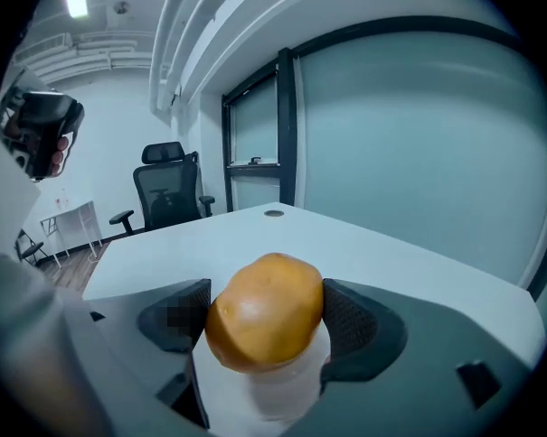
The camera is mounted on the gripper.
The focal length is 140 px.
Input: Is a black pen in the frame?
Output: no
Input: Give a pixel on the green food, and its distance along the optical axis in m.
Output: The camera can't see the green food from here.
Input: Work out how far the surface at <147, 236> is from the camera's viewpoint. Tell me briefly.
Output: Estimated at 0.312 meters.
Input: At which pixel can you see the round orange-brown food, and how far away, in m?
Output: <265, 310>, 0.060 meters
